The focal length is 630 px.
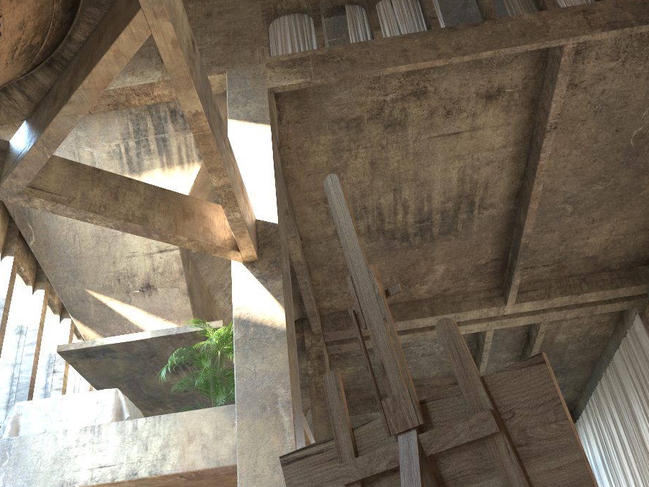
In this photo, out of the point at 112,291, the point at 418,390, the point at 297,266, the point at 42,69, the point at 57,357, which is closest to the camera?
the point at 42,69

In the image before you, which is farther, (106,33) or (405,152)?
(405,152)

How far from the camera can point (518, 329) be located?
1729 cm

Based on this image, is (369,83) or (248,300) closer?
(248,300)

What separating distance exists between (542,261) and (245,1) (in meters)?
8.63

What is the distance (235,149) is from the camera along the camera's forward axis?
893cm

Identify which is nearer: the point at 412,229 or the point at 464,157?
the point at 464,157

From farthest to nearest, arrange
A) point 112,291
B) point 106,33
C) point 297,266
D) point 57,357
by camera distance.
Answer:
point 297,266, point 57,357, point 112,291, point 106,33

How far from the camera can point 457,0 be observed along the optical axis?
1432 cm

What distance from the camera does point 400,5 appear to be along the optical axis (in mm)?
10992

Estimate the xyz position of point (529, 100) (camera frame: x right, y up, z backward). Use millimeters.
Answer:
(3463, 2395, -11020)

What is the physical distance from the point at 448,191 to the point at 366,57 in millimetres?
3796

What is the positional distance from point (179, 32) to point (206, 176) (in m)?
5.07

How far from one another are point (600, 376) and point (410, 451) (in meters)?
20.3

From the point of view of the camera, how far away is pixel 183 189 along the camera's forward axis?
10.3 m

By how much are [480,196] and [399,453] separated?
12.0m

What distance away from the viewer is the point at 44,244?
1039cm

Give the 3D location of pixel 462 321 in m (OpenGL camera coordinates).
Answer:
(3.50, -1.97, -15.83)

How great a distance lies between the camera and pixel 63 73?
6.18m

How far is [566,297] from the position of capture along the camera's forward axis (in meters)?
15.1

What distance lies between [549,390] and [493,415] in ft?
0.39

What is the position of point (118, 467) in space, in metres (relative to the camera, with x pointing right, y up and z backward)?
(-2.25, -2.44, -6.72)

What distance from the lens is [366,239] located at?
44.4 ft
